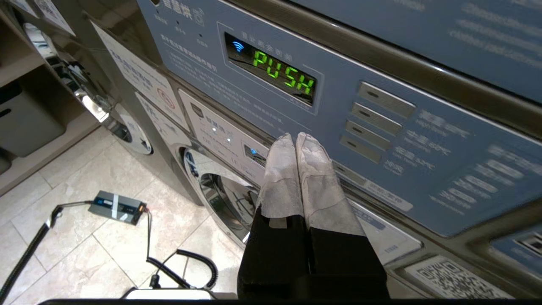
How far is the blue control panel at (423,140) from me, looking through this camera? Round it.
around 13 centimeters

Next, the distance between pixel (39,82) and the blue control panel at (423,140). Round it.
around 197 centimeters

Is pixel (258,38) more remote from the camera than pixel (176,230)? (Y/N)
N

Seen from the camera, which is farther off, pixel (394,269) or pixel (39,82)?
pixel (39,82)

how far away is pixel (176,230) from pixel (402,42)
Round it.
around 124 centimeters

Could you estimate how far pixel (402,42) is from the camera? Round it.
around 10 centimeters

